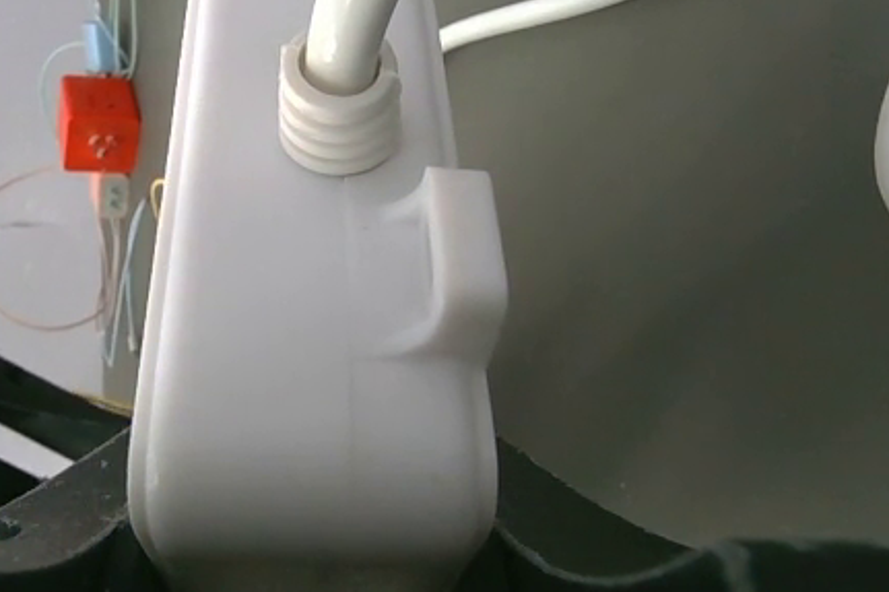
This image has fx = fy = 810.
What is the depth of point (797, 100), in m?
0.148
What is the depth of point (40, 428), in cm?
31.7
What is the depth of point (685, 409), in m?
0.173
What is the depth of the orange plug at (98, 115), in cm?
69.1
